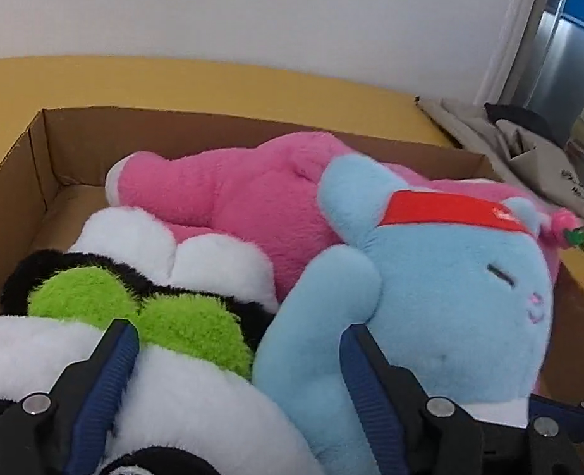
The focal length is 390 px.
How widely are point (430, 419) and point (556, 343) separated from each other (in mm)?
264

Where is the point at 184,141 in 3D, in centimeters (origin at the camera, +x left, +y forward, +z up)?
(8.7, 30.1, 7.9)

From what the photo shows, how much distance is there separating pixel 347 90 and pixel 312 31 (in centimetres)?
13.4

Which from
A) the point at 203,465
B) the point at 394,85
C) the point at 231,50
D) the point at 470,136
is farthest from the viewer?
the point at 394,85

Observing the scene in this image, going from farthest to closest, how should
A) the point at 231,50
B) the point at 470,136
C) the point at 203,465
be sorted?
the point at 231,50 > the point at 470,136 > the point at 203,465

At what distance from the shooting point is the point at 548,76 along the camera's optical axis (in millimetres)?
736

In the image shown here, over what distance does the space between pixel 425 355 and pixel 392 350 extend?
1.1 centimetres

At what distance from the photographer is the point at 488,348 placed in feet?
0.357

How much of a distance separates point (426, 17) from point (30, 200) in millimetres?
770

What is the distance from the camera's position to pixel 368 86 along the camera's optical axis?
73.5cm

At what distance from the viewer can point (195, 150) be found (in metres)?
0.305

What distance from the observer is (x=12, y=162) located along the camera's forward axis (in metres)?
0.221

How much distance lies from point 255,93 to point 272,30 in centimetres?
18.0

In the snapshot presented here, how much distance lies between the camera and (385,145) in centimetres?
34.0

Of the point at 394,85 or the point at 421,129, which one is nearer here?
the point at 421,129

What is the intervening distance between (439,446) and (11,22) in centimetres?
83.2

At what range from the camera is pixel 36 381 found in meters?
0.081

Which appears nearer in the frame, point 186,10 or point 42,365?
point 42,365

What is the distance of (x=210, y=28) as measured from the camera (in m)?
0.620

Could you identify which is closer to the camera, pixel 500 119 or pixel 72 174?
pixel 72 174

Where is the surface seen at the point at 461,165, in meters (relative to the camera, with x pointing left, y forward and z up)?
(-0.176, 0.367, 0.071)

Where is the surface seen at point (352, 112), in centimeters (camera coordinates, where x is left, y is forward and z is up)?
(-10.2, 59.9, 19.9)

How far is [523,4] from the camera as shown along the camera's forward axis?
2.170ft
